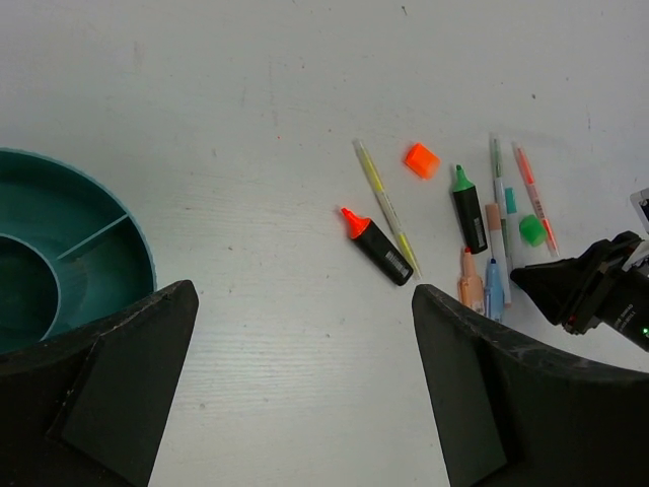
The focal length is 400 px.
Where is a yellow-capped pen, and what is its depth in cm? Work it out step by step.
Position in the image: (361, 152)
Endpoints: (356, 139), (419, 278)
Span in the image = sqrt((419 - 356)**2 + (278 - 139)**2) = 153 px
Physical span ~ 15.7 cm
Depth = focal length * physical span / span in the image = 400 * 15.7 / 153 = 41.0 cm
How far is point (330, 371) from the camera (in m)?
0.37
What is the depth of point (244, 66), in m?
0.35
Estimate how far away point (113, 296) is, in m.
0.27
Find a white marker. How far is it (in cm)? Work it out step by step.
Position in the image: (492, 208)
Endpoints: (491, 204), (506, 307)
Span in the image = sqrt((506 - 491)**2 + (307 - 204)**2) = 104 px
Physical span ~ 12.0 cm
Depth = focal length * physical span / span in the image = 400 * 12.0 / 104 = 46.2 cm
